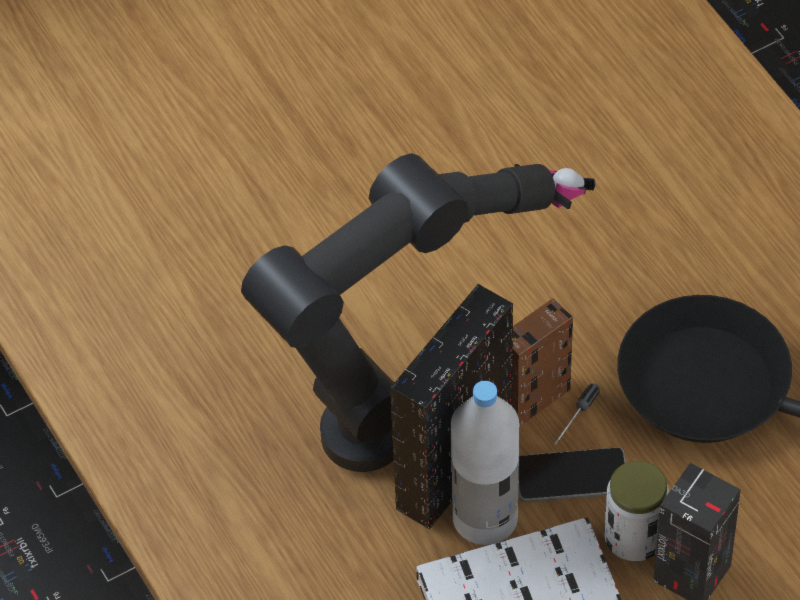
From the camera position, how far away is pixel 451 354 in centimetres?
400.9

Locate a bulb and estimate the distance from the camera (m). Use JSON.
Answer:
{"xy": [573, 179], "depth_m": 4.183}

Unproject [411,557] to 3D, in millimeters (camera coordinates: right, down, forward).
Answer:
(15, 345, 4189)

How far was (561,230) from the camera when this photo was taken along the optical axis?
4491 millimetres

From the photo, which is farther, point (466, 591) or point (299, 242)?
point (299, 242)

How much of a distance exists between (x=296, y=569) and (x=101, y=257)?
59.2cm

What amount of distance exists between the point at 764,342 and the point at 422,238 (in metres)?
0.604

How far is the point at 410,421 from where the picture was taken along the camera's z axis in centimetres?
401.7

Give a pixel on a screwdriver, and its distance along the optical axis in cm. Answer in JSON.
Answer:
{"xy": [583, 403], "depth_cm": 430.2}

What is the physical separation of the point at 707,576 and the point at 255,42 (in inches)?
45.47

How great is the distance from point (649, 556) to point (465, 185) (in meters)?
0.561

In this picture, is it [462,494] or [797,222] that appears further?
[797,222]

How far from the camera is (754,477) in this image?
13.936 ft

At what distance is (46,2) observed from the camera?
4758 mm

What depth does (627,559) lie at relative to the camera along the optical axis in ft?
13.682

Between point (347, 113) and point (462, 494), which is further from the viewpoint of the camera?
point (347, 113)

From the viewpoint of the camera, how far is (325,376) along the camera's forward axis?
4067 millimetres

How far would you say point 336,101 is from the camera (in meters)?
4.635

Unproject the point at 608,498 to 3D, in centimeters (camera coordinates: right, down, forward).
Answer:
(27.3, 26.0, 409.9)
